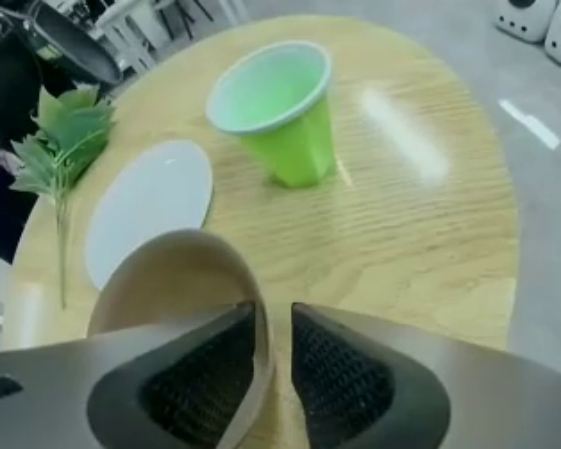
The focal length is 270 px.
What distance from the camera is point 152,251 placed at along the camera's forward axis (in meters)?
0.134

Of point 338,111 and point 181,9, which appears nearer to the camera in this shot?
point 338,111

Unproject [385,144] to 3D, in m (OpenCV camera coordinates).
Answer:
(0.074, -0.055, 0.175)

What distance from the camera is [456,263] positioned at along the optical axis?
0.132 m

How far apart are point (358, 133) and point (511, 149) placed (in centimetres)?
104.9

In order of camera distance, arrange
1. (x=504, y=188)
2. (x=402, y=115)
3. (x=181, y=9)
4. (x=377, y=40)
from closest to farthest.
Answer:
1. (x=504, y=188)
2. (x=402, y=115)
3. (x=377, y=40)
4. (x=181, y=9)

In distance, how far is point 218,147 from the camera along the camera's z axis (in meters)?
0.236

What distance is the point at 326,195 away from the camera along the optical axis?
0.177m

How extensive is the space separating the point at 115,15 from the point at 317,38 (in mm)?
1498

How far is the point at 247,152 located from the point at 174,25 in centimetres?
333.1

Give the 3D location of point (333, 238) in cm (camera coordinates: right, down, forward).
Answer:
(3.2, 0.9, 16.4)

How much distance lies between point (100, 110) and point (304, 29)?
0.969ft

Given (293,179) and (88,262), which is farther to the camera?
(88,262)

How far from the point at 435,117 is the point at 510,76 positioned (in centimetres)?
132.3

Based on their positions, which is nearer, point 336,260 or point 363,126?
point 336,260

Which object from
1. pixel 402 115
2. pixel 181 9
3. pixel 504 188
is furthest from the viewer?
pixel 181 9

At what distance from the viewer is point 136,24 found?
224.6 cm

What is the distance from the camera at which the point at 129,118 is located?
340 mm

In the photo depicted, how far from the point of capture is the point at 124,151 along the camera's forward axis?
11.93 inches

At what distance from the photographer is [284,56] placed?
0.140 meters

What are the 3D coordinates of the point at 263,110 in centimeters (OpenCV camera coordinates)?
(-1.1, -7.3, 16.1)

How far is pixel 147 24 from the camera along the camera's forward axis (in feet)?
7.476

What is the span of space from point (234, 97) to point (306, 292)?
0.124 meters
